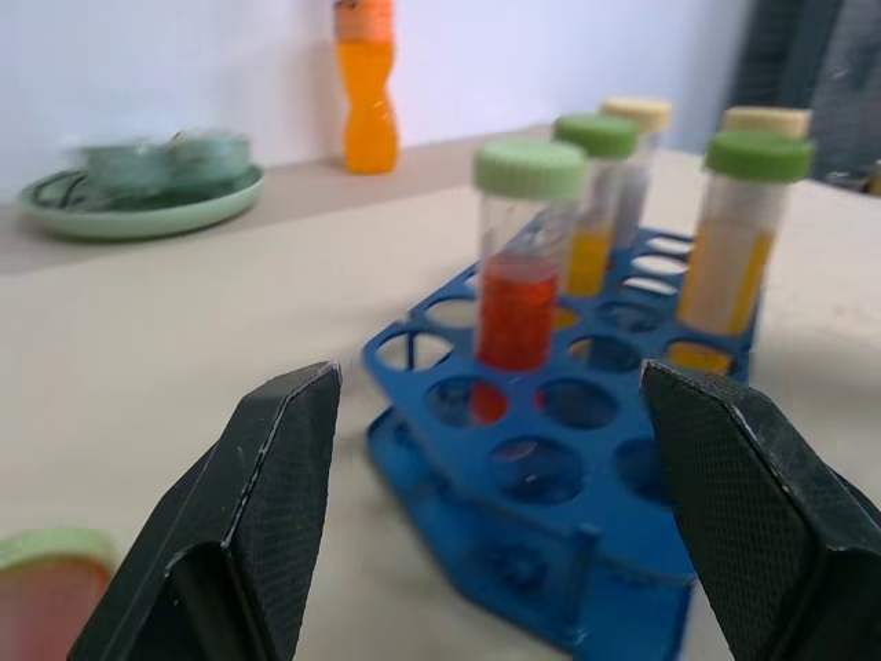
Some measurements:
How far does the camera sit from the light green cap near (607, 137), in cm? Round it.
I'd estimate 21 cm.
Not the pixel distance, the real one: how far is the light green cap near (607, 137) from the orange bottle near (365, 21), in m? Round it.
0.42 m
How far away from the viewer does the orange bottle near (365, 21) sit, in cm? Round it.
Its depth is about 54 cm.
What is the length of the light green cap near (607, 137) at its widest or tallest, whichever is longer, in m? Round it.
It comes to about 0.03 m.
